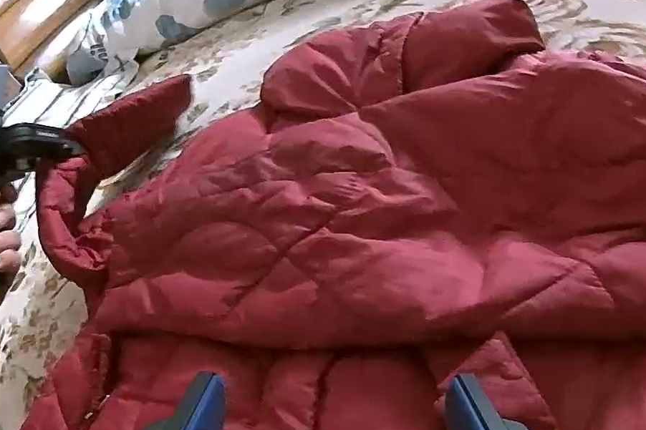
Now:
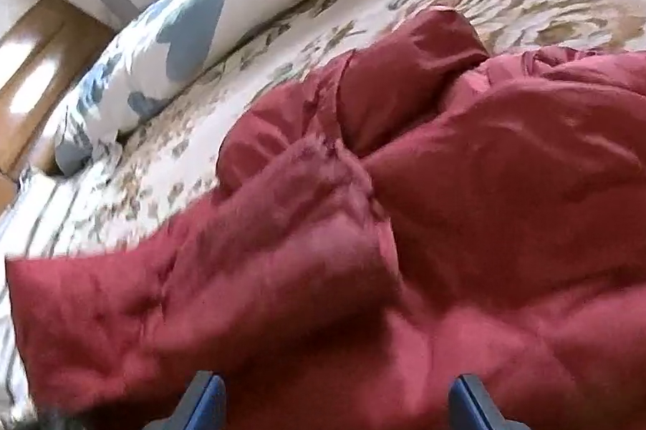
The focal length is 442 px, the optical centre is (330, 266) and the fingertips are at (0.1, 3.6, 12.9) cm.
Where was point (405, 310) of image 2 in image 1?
[456, 225]
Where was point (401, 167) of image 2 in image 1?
[464, 113]
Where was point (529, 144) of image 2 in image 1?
[588, 113]
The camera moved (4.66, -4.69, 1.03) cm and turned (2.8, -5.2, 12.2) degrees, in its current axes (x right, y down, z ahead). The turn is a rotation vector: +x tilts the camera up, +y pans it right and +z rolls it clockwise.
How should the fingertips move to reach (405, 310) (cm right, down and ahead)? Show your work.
In image 1: (456, 225)
Lens distortion: small
Corrected for the turn = (456, 225) rotated by (-2.8, 5.2, -12.2) degrees = (490, 215)
Shift in y = 215 - 310 = -95 px
Pixels from centre = 215 - 266 = -51 px
Depth = (focal length * move down - pixels from centre * move ahead) / shift = (442 * (-4.69) - (-51) * 1.03) / (-95) = (-2072.98 - (-52.53)) / (-95) = -2020.45 / (-95) = 21.3 cm
Right of the camera = (x - centre x) * depth / focal length = (405 - 330) * 21.3 / 442 = 3.6 cm
Down from the camera = (y - centre y) * depth / focal length = (310 - 266) * 21.3 / 442 = 2.1 cm
From the fingertips = (right, down, depth) - fingertips = (3.6, 2.1, 21.3) - (0.1, 3.6, 12.9) = (3.5, -1.5, 8.4) cm
Is that point where the fingertips would close? no
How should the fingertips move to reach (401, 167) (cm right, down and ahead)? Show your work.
In image 1: (464, 113)
Lens distortion: too large to triangulate
Estimated depth: about 21.9 cm
Right of the camera = (x - centre x) * depth / focal length = (401 - 330) * 21.9 / 442 = 3.5 cm
Down from the camera = (y - centre y) * depth / focal length = (167 - 266) * 21.9 / 442 = -4.9 cm
From the fingertips = (right, down, depth) - fingertips = (3.5, -4.9, 21.9) - (0.1, 3.6, 12.9) = (3.4, -8.5, 9.0) cm
Is that point where the fingertips would close? no
